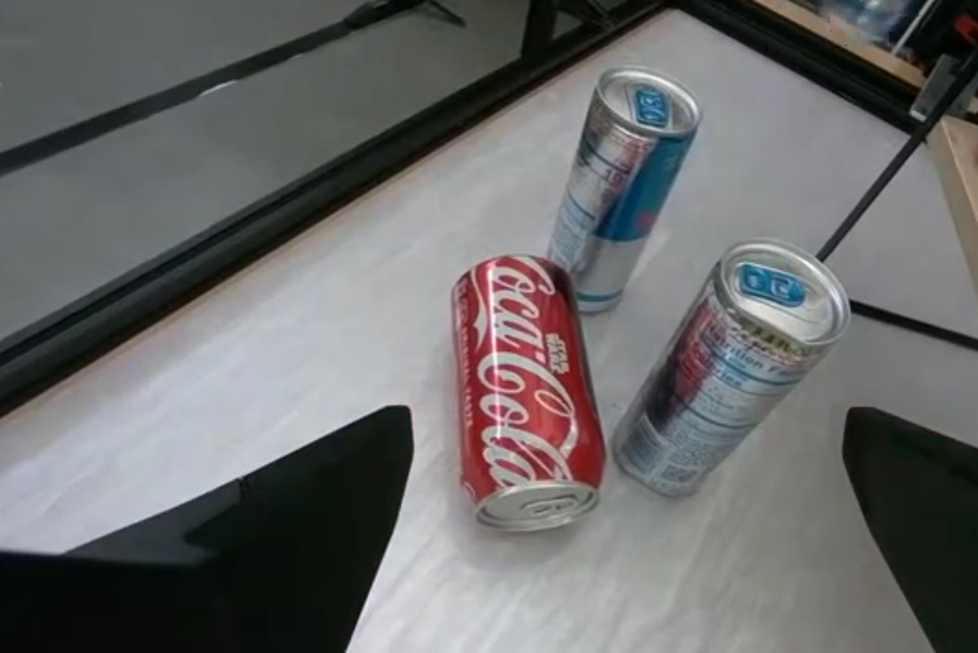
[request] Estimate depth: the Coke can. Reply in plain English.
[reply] Maybe 9.8 in.
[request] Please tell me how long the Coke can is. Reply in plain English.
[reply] It comes to about 5.0 in.
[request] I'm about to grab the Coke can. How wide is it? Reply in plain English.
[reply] 2.3 in or so.
